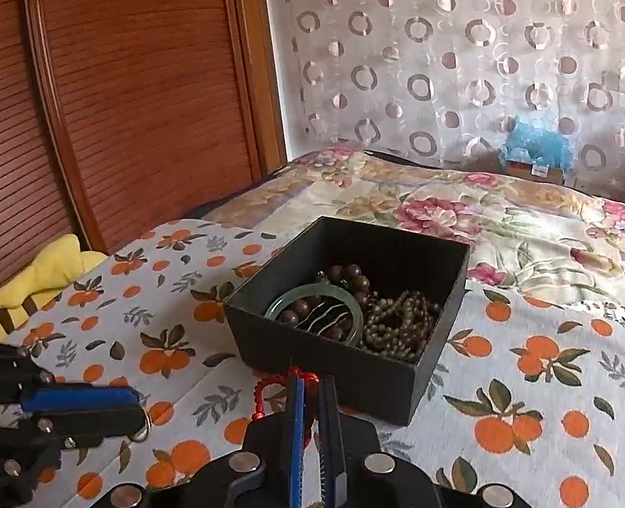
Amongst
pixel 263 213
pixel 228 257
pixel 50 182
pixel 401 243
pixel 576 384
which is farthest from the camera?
pixel 263 213

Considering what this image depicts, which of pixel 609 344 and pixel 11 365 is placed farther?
pixel 609 344

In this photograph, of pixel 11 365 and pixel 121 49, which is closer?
pixel 11 365

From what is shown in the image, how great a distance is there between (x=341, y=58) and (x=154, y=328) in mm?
2051

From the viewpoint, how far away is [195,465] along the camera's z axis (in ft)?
0.635

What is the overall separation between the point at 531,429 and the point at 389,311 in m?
0.131

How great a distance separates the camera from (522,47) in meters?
1.451

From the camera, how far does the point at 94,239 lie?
87.7 cm

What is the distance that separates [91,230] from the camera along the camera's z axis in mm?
862

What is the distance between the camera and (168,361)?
271 mm

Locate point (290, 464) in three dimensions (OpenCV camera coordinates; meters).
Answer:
(-0.005, 0.046, 0.075)

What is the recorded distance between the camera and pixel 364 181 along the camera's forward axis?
4.280 ft

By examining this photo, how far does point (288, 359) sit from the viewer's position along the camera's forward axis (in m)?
0.225

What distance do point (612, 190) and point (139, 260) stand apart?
205.7 centimetres

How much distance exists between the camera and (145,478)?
7.30 inches

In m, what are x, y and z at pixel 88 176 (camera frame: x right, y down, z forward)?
(-0.564, -0.211, 0.830)

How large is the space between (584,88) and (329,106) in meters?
1.450

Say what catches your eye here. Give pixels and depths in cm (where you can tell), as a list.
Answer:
- orange-print cloth [590,403]: 18.7 cm
- red cord bracelet [276,388]
- open black box [362,366]: 19.2 cm
- floral quilt [498,219]: 101.7 cm
- green bangle [316,314]
- wooden wardrobe [6,96]
